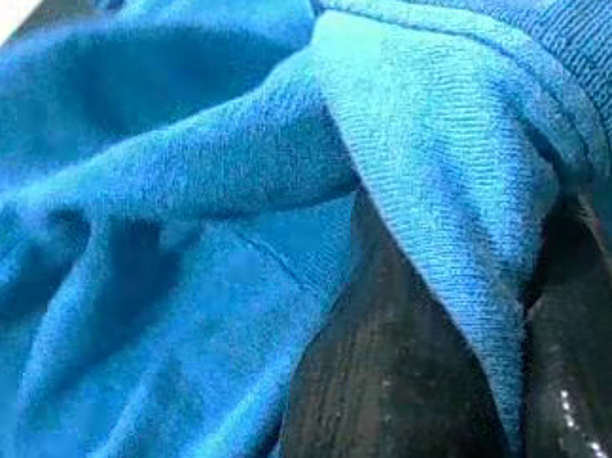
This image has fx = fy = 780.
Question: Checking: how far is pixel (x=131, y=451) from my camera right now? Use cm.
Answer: About 11.9 centimetres.

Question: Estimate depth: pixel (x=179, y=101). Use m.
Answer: About 0.139 metres.

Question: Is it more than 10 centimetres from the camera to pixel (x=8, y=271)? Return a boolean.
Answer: True

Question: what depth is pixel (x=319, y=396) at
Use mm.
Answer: About 62 millimetres.

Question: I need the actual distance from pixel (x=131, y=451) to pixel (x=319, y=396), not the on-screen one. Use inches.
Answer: About 2.6 inches.

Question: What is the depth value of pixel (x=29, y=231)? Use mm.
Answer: About 131 millimetres.

